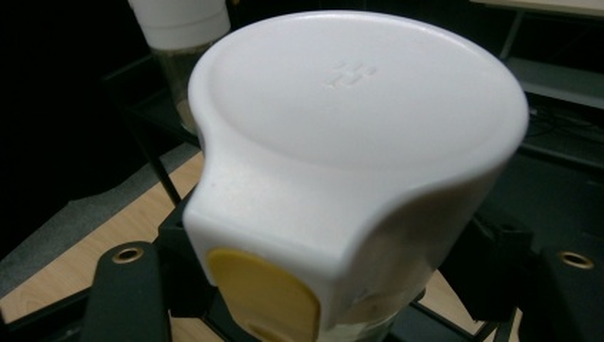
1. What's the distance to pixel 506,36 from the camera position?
Its depth is about 5.8 feet.
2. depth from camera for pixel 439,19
6.4 feet, roughly.
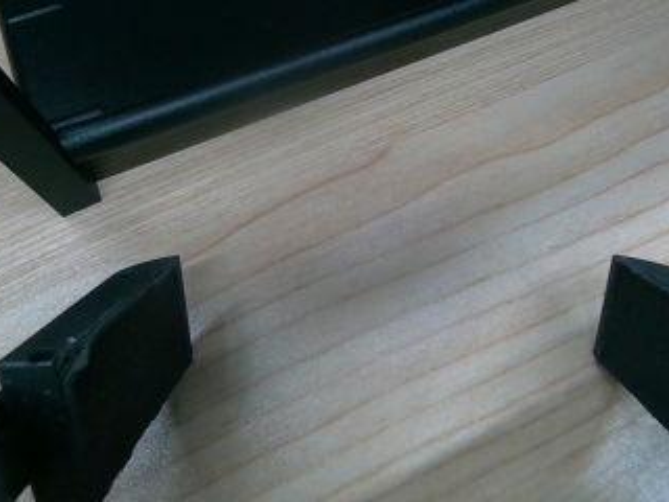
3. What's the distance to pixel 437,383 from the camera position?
Its depth is about 0.3 feet.
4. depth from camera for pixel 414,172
0.3 feet, roughly.
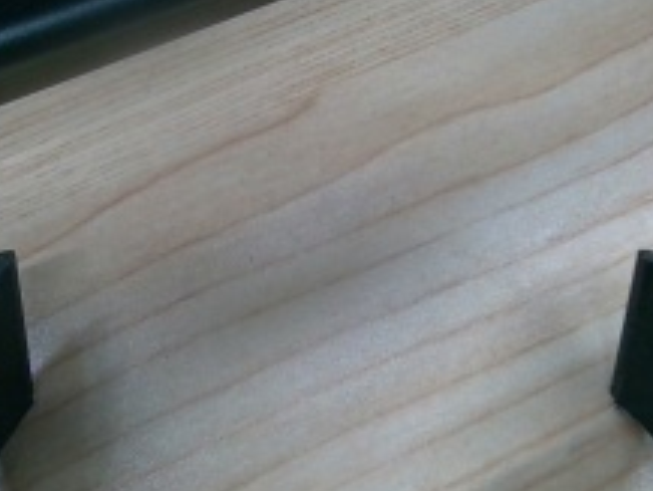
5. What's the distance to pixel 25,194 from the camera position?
Its depth is about 0.3 feet.
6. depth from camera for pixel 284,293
0.3 feet, roughly.
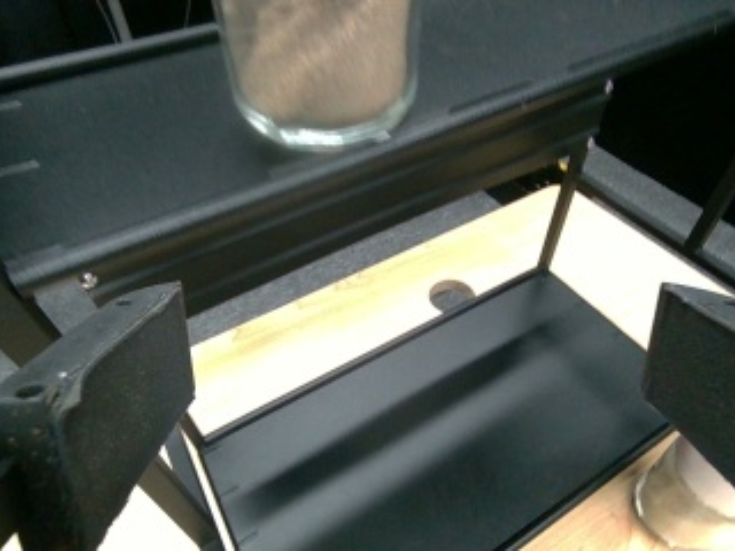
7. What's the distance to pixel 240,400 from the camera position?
Its depth is about 1.4 feet.
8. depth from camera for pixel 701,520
1.0 feet, roughly.
